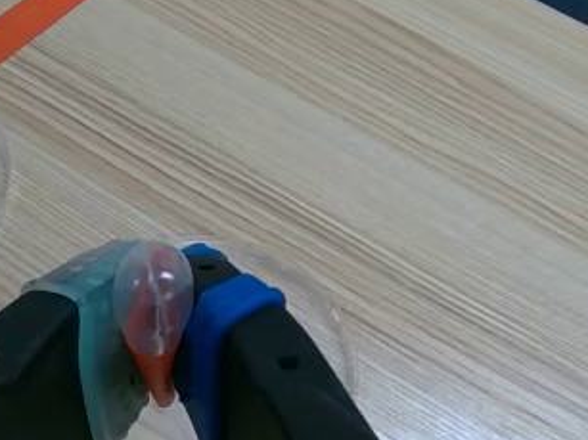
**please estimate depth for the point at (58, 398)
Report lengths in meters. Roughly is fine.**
0.09 meters.

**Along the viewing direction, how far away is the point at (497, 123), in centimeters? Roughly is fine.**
35 centimeters.

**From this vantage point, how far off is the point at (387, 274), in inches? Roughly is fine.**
11 inches.

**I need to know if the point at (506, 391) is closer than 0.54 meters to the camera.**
Yes.

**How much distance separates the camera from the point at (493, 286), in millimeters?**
297 millimeters.

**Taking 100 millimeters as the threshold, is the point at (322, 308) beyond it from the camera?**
Yes.

